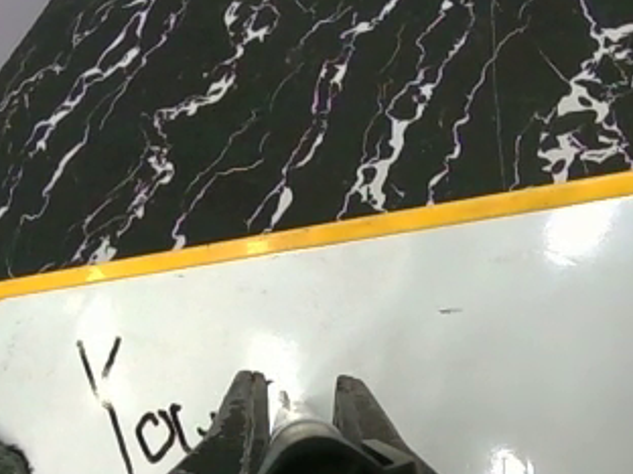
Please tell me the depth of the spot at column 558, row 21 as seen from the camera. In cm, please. around 46.5 centimetres
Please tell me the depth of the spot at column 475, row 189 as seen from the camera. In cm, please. around 42.4 centimetres
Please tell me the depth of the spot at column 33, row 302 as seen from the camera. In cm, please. around 25.9 centimetres
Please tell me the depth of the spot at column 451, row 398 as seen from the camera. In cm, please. around 20.4 centimetres
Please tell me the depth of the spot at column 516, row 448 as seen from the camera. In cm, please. around 19.8 centimetres
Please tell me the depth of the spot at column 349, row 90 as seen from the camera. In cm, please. around 50.3 centimetres
